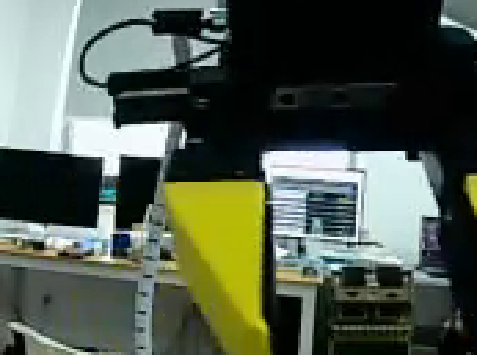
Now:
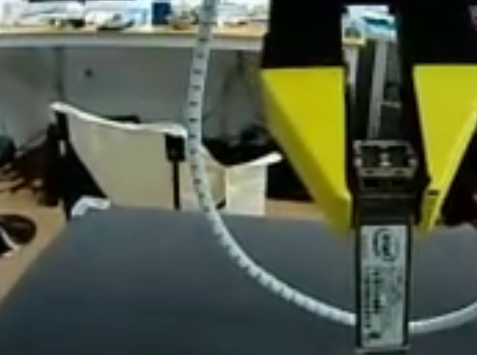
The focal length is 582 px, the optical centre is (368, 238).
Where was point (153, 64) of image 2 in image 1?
[110, 295]
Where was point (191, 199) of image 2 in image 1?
out of view
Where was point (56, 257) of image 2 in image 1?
out of view
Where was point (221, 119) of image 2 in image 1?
out of view
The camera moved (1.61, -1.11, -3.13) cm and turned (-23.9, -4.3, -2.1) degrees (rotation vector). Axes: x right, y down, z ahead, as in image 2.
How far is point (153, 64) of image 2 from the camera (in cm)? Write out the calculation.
Match in image 1: (110, 295)
Lens distortion: too large to triangulate
Estimated depth: about 280.6 cm
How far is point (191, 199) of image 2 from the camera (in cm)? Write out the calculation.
Match in image 1: out of view, so can't triangulate
Estimated depth: about 138.9 cm
